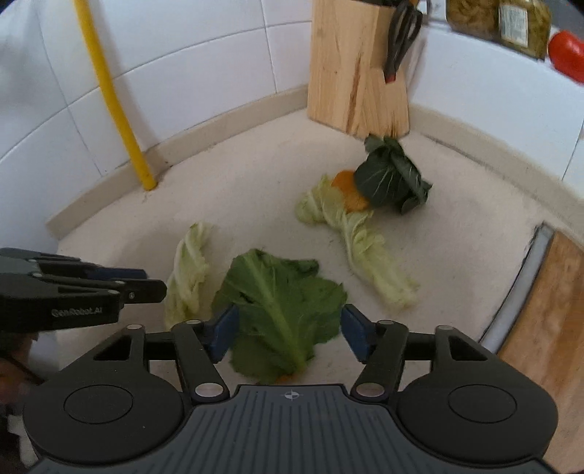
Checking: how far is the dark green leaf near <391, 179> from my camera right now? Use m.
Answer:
0.224 m
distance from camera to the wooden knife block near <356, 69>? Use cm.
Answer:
27.9 cm
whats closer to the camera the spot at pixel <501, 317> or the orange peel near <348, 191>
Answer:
the spot at pixel <501, 317>
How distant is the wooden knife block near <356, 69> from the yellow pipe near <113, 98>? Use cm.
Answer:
31.5 cm
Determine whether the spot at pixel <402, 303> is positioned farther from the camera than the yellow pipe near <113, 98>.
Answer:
no
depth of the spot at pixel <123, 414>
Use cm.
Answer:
4.1 cm
